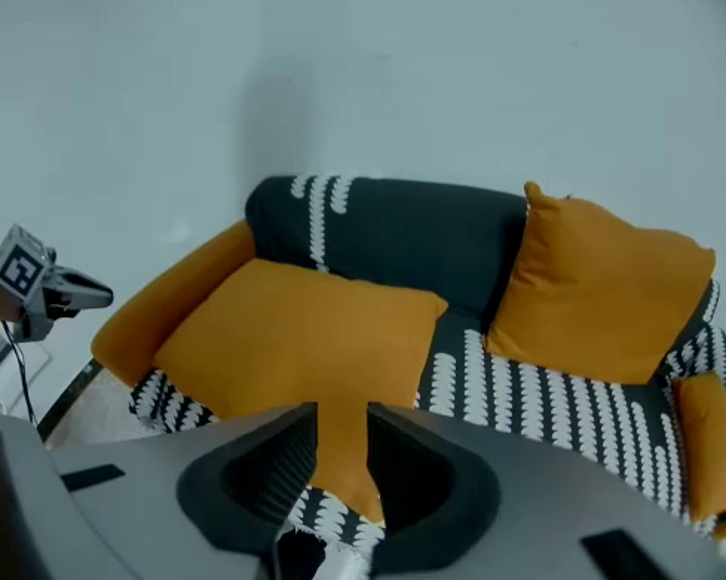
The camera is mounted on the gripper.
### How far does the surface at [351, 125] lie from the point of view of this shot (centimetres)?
47.6

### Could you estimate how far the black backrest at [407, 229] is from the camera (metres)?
0.512

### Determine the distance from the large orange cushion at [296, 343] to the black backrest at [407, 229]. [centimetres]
35.5

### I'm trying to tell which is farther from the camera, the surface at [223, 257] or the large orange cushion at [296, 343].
surface at [223, 257]

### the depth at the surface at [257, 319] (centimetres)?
37.3

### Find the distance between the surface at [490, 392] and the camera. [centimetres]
38.1

